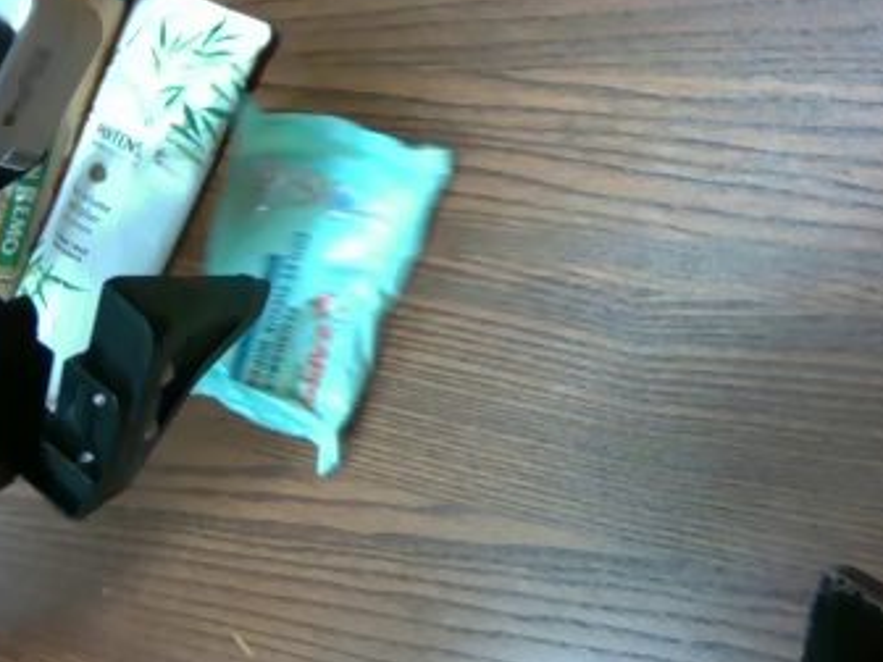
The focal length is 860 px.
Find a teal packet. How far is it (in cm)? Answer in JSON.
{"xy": [329, 195], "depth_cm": 32.9}
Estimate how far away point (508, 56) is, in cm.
31.2
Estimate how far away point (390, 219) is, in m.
0.321
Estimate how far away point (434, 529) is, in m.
0.332
